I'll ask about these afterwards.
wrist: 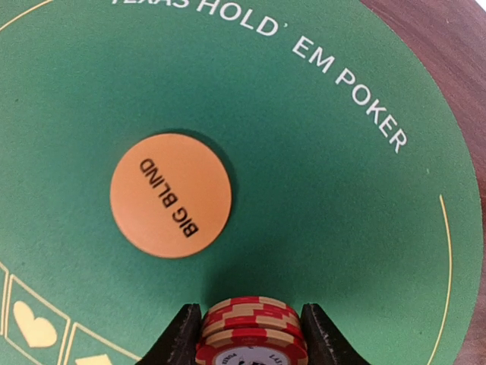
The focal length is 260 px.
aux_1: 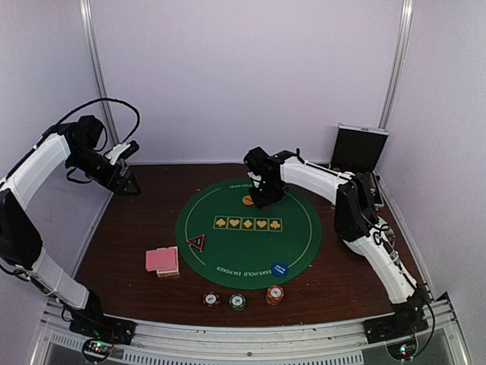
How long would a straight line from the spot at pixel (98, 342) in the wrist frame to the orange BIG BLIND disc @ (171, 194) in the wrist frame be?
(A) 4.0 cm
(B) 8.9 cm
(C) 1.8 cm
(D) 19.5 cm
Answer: (B)
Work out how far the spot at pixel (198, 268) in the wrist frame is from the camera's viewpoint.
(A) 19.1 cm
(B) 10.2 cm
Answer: (B)
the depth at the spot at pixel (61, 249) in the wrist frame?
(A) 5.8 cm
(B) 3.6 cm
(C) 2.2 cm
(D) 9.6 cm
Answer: (D)
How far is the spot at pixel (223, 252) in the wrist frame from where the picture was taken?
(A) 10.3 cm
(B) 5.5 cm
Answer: (A)
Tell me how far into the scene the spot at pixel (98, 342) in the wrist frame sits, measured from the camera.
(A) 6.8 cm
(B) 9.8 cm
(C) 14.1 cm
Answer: (B)
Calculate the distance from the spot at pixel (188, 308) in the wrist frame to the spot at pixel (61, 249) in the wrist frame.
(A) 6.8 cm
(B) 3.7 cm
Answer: (A)
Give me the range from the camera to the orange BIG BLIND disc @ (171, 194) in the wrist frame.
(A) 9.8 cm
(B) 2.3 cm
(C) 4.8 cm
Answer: (A)
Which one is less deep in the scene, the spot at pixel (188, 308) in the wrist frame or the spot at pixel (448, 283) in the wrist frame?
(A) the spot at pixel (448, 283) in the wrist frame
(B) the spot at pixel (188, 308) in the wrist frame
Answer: (B)
